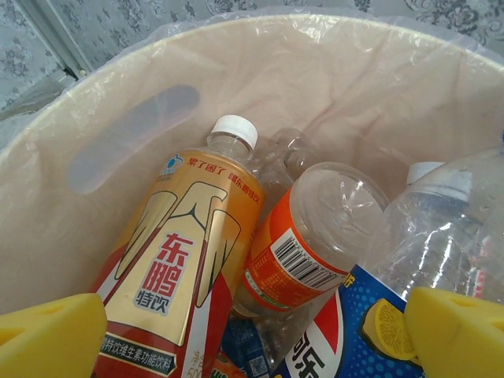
For the plastic bottles near (260,260) to get to the white cap near (426,171), it must be dragged across the image to the right.
In distance from the camera, the white cap near (426,171) compared with the lemon slice near (389,329) is farther.
Judged by distance to the camera, the lemon slice near (389,329) versus the plastic bottles near (260,260) is closer.
Relative to the lemon slice near (389,329), the orange barcode label near (307,244) in camera depth is farther.
The gripper is, relative to the orange barcode label near (307,244) in this image, on the left.
